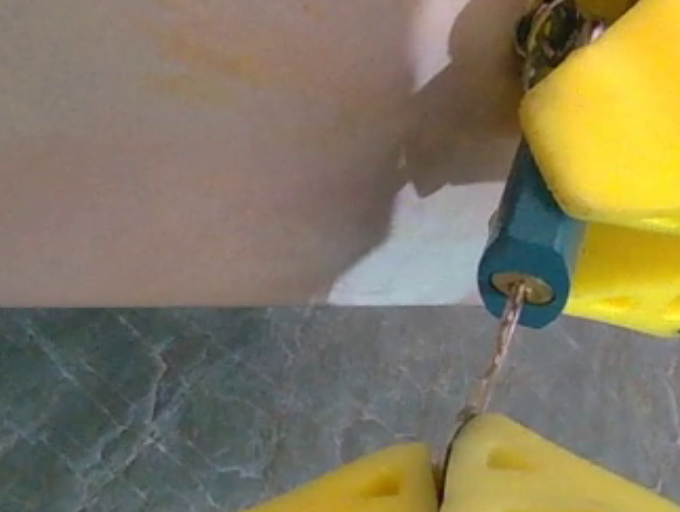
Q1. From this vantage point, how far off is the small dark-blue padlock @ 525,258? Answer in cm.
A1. 10.0 cm

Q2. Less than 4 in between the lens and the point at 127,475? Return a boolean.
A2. False

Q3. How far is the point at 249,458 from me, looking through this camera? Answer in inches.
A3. 8.9 in

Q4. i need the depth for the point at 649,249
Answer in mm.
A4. 110 mm

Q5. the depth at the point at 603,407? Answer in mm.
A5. 352 mm

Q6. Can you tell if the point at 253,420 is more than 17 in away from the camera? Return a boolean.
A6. False

